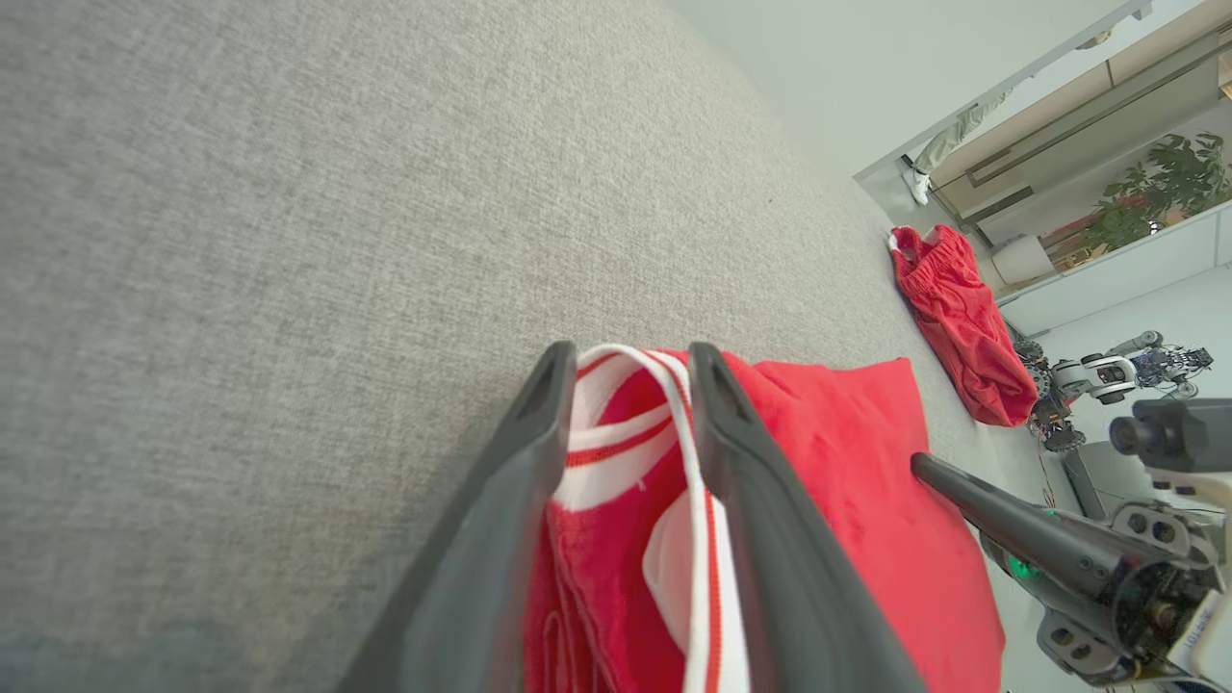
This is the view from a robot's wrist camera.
The red fabric @ (956, 311) should sit in the middle of the final image. Adding canvas is not allowed, only trimming: which side, left or right? Left
Would the potted plant @ (1131, 205) appear on the right or left if this photo were shown unmirrored? Right
Would cropping away the left half of this picture keep the red fabric @ (956, 311) in view? Yes
